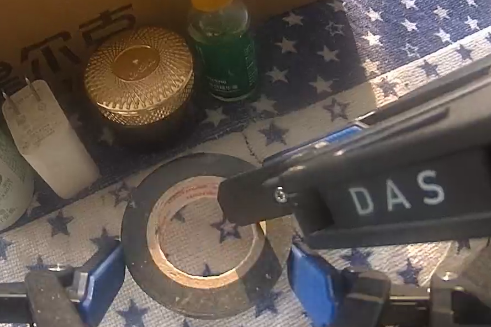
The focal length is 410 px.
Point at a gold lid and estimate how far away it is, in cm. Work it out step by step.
Position in the image: (140, 75)
Edges: (91, 100), (190, 53)
Apparent span = √((190 - 91)² + (100 - 53)²) = 110 px
Physical span ≈ 5.8 cm
Distance = focal length · physical span / apparent span = 410 · 5.8 / 110 = 21.6 cm
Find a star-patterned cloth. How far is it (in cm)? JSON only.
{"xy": [412, 13], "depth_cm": 28.2}
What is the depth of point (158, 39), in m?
0.224
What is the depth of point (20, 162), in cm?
22.1
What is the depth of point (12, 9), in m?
0.184
